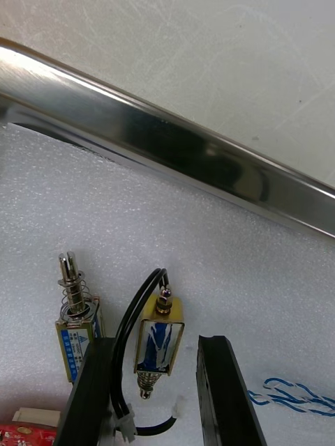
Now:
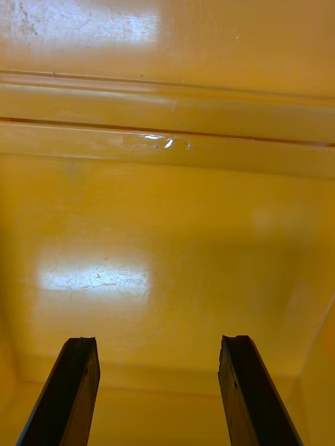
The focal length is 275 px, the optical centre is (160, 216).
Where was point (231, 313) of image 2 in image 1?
out of view
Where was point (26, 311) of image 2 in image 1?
out of view
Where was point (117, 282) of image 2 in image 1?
out of view
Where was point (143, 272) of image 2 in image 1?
out of view
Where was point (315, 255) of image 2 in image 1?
out of view
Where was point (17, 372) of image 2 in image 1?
out of view
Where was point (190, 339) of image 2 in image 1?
out of view
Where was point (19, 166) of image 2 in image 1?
out of view
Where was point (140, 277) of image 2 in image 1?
out of view
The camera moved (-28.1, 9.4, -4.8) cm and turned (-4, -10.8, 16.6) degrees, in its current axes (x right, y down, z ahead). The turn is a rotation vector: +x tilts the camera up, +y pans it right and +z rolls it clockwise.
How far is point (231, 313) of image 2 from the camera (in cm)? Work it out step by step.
Same point in image 1: out of view, so can't triangulate
Depth by eye ≈ 24.9 cm
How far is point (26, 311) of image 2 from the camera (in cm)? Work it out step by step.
Same point in image 1: out of view, so can't triangulate
Depth by eye ≈ 26.0 cm
